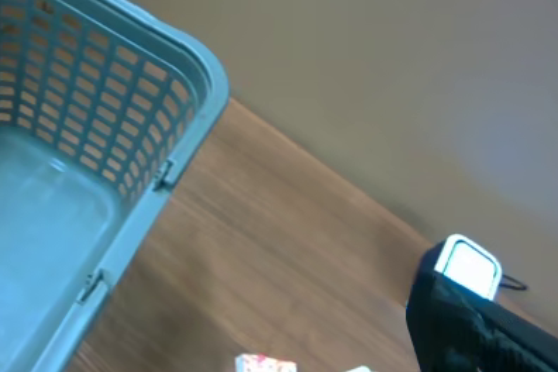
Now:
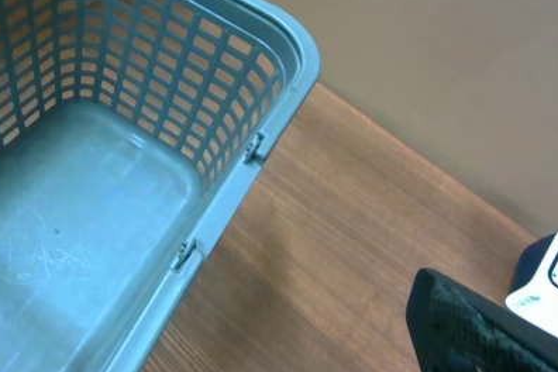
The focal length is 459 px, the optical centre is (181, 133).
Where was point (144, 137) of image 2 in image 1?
[65, 161]
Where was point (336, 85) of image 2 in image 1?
[254, 102]
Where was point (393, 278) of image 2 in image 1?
[310, 290]
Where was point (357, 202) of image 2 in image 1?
[275, 218]
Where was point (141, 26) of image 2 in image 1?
[58, 51]
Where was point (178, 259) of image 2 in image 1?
[84, 291]
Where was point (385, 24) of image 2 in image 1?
[297, 49]
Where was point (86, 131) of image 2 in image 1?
[4, 156]
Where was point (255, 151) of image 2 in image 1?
[164, 178]
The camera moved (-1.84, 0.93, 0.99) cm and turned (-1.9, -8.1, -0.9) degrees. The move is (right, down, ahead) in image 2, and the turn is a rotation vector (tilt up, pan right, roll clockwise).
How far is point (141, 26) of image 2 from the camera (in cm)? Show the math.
Same point in image 1: (58, 51)
Lens distortion: small
Without the rotation = (58, 51) rotated by (1.9, 8.1, 0.9) degrees = (126, 36)
Shift in x = 126 - 141 = -15 px
Pixels from centre = 126 - 181 = -55 px
Depth = (focal length × move right - pixels from centre × move ahead) / shift = (459 × (-1.84) - (-55) × 0.99) / (-15) = (-844.56 - (-54.45)) / (-15) = -790.11 / (-15) = 52.7 cm
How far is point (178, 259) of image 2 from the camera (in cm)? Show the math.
Same point in image 1: (84, 291)
Lens distortion: small
Without the rotation = (84, 291) rotated by (1.9, 8.1, 0.9) degrees = (149, 270)
Shift in x = 149 - 178 = -29 px
Pixels from centre = 149 - 181 = -32 px
Depth = (focal length × move right - pixels from centre × move ahead) / shift = (459 × (-1.84) - (-32) × 0.99) / (-29) = (-844.56 - (-31.68)) / (-29) = -812.88 / (-29) = 28.0 cm
